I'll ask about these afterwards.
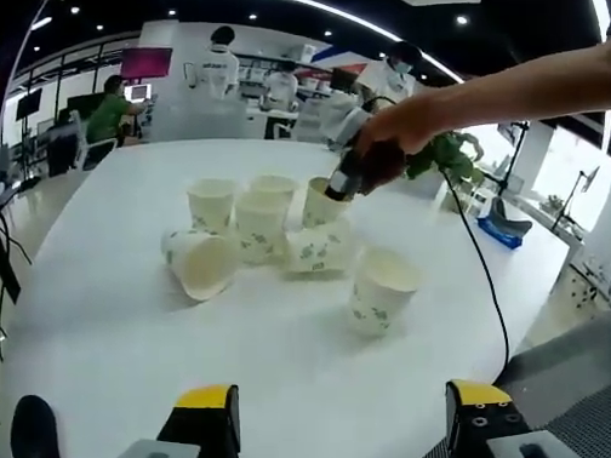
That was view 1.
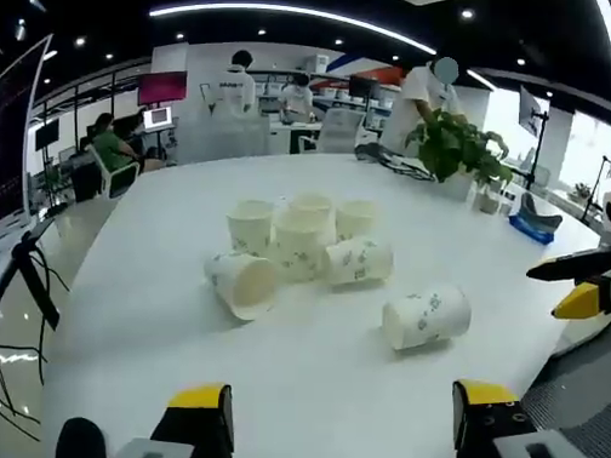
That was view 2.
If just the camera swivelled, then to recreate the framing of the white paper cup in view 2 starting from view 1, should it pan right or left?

Left.

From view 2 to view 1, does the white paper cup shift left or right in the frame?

Left.

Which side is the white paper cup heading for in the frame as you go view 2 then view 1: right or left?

Left.

